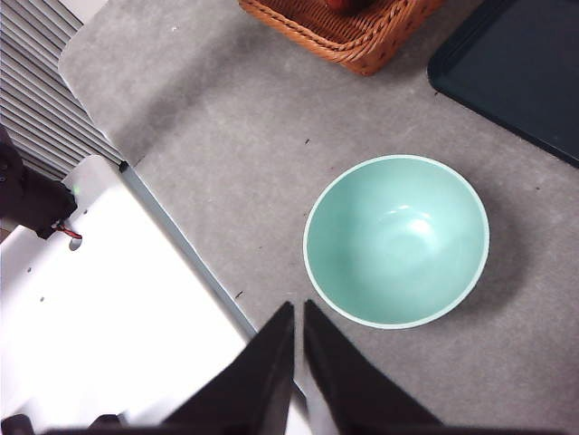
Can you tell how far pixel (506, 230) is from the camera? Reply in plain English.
0.295 metres from the camera.
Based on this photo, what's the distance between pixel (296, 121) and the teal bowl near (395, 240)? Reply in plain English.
Best guess: 0.163 metres.
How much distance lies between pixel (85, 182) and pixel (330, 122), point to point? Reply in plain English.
I get 0.310 metres.
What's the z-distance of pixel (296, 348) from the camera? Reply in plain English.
Roughly 0.322 metres.
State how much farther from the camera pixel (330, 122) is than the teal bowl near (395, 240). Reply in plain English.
Estimated 0.069 metres.
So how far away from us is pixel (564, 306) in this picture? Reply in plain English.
It's 0.263 metres away.
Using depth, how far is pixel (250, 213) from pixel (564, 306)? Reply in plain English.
Roughly 0.257 metres.
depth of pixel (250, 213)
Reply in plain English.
The depth is 0.389 metres.
